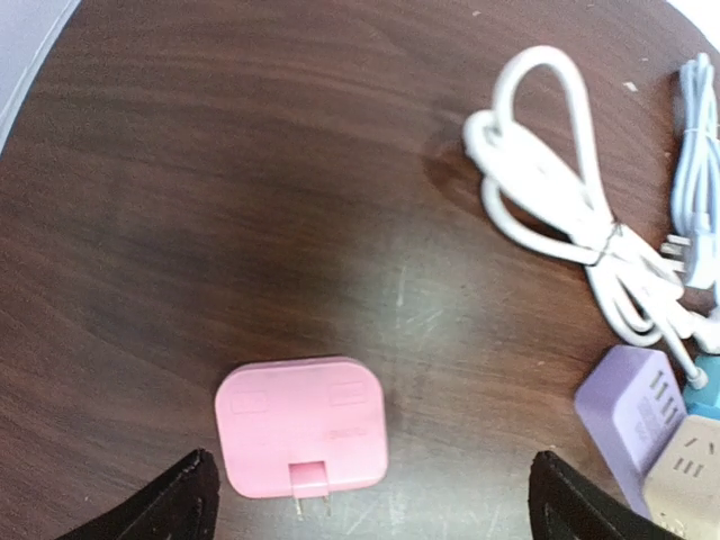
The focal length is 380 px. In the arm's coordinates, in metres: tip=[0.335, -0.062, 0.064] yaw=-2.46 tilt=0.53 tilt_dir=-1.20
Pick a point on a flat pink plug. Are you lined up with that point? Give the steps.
Flat pink plug: at (302, 428)
Going straight down, the gripper lands at: (352, 426)
Error right in the picture ≈ -0.020 m
Error up in the picture ≈ -0.001 m
Picture right, in the arm's axes = (cos(yaw), sin(yaw)) = (cos(-2.46), sin(-2.46)) = (-0.777, -0.630)
Picture up, in the arm's axes = (-sin(yaw), cos(yaw)) = (0.630, -0.777)
Move = error right × picture right + error up × picture up = -0.020 × (-0.777, -0.630) + (-0.001) × (0.630, -0.777) = (0.015, 0.013) m
Goal = tip + move = (0.335, -0.062) + (0.015, 0.013) = (0.350, -0.049) m
Length of the move = √(0.015² + 0.013²) = 0.01985 m
Lined up (within 0.02 m)? 0.01985 < 0.02, so yes
